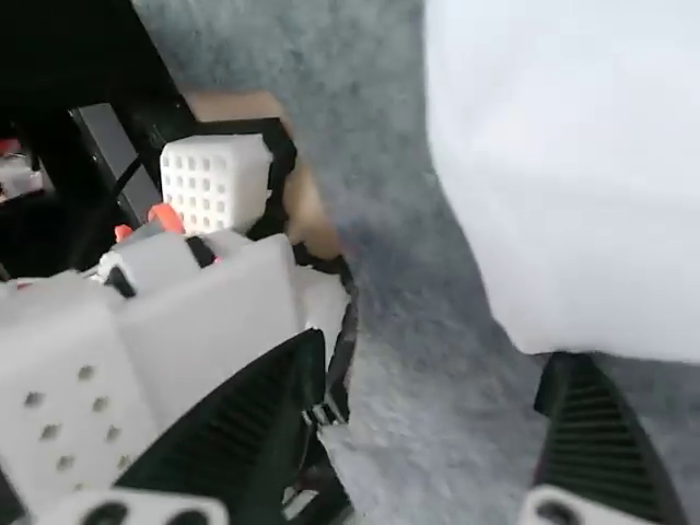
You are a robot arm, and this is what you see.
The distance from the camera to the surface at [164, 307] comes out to 13.1 cm.
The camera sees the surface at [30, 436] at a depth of 11.0 cm.
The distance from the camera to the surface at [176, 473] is 8.3 cm.
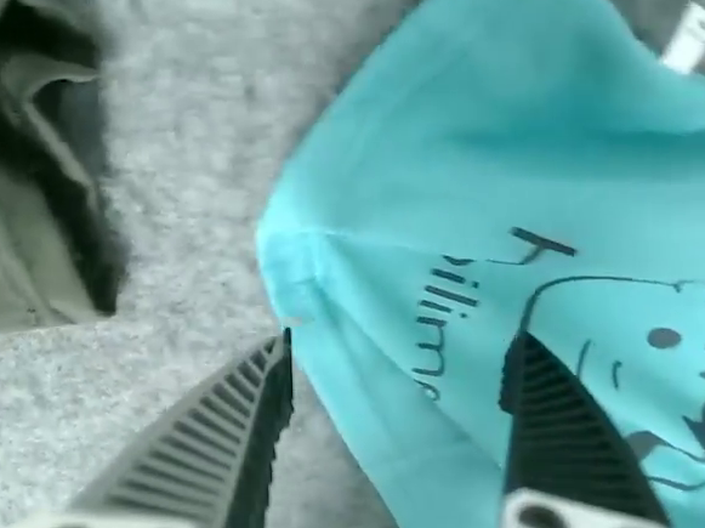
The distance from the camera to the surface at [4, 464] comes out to 21.3 cm.
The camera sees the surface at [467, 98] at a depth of 13.4 cm.
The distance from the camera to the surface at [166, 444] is 9.2 cm.
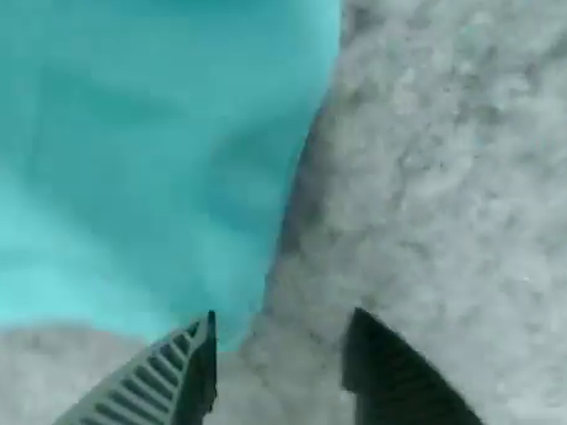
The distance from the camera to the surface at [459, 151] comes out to 13.1 cm.
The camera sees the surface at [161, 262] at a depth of 15.2 cm.
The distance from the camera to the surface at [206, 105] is 13.2 cm.
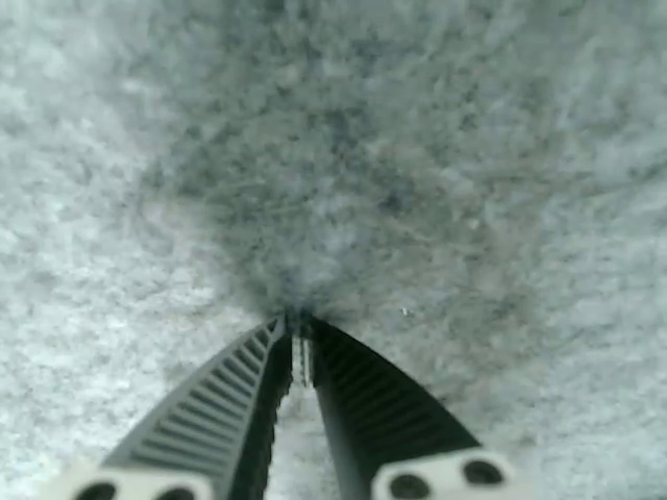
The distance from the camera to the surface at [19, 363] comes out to 13.3 cm.
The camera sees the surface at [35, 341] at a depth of 12.7 cm.
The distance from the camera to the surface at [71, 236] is 10.3 cm.
